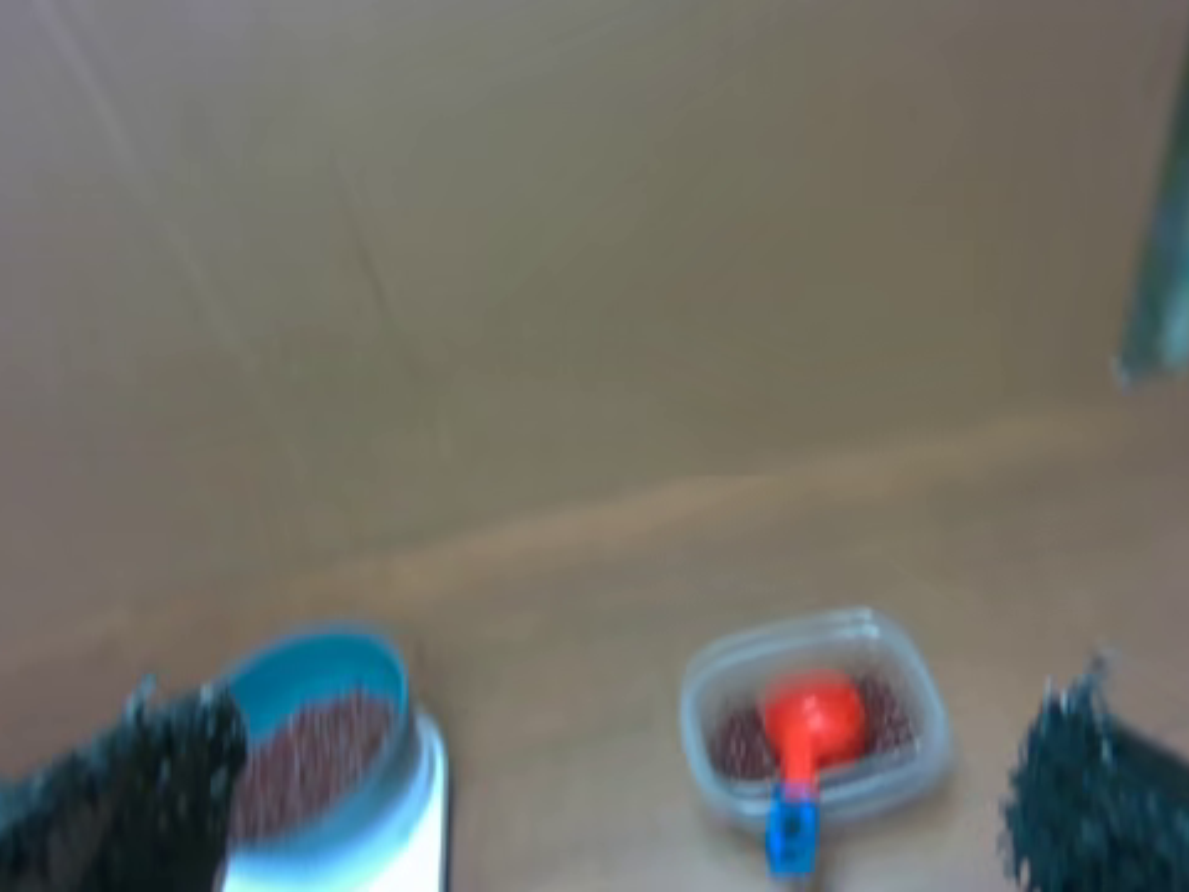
(1) Would taping a card over the left half of the image leave the bowl at <848, 642> mostly uncovered?
Solution: yes
(2) To drag the scale at <390, 853> away from the centre of the photo, which way should it be pulled, right or left?
Solution: left
